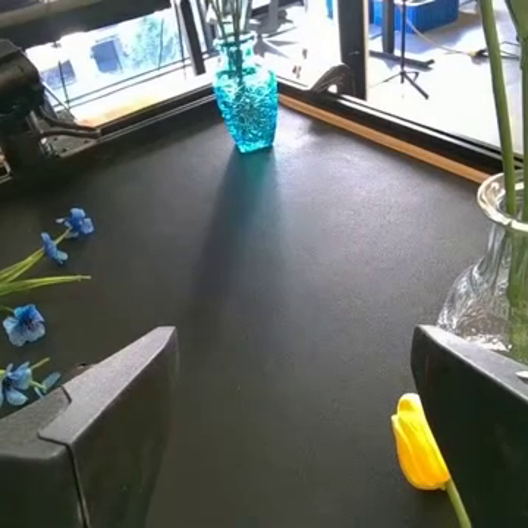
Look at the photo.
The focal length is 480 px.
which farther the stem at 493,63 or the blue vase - The blue vase
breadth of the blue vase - 7.0 cm
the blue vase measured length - 12.3 cm
